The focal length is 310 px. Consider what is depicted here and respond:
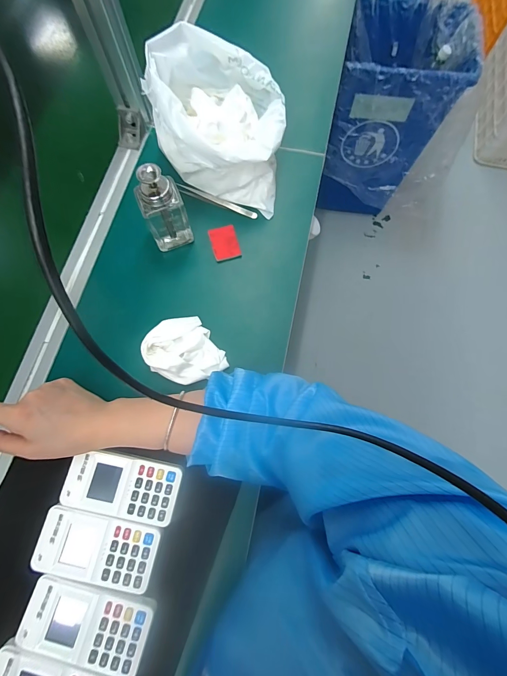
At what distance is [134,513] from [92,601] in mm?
80

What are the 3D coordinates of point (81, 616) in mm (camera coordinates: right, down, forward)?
(-164, 265, 294)

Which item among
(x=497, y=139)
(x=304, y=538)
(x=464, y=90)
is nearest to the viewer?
(x=304, y=538)

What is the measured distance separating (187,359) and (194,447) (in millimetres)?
115

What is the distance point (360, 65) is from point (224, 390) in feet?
3.029

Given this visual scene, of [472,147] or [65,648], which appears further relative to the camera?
[472,147]

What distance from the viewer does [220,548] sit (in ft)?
1.104

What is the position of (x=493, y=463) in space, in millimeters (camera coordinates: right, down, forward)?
(889, 464, 1145)

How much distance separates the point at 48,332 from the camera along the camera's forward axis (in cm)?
41.9

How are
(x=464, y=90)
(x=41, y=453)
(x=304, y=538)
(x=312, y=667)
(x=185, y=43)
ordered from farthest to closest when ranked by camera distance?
(x=464, y=90), (x=185, y=43), (x=41, y=453), (x=304, y=538), (x=312, y=667)

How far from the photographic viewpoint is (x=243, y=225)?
0.469m

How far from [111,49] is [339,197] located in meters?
1.099

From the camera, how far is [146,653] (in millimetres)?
291

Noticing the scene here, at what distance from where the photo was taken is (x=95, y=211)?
1.575 feet

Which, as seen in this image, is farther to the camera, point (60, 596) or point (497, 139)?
point (497, 139)

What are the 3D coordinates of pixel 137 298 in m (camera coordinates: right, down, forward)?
(-0.162, -0.055, 0.429)

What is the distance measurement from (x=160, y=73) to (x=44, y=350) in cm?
38.6

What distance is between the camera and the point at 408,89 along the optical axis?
82.1 centimetres

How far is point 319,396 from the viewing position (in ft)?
1.001

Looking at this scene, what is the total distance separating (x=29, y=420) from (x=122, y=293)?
19.5 cm

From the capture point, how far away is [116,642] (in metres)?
0.291

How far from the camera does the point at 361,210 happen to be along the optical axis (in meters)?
1.365

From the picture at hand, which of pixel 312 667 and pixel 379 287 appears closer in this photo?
pixel 312 667
